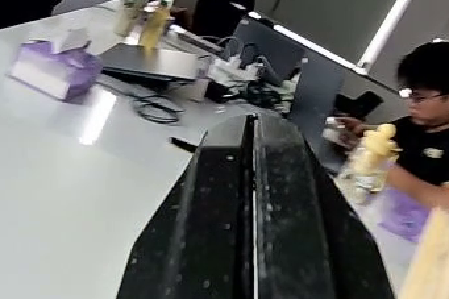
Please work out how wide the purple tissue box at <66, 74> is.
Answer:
2.9 inches.
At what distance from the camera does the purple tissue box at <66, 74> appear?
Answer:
24.9 inches.
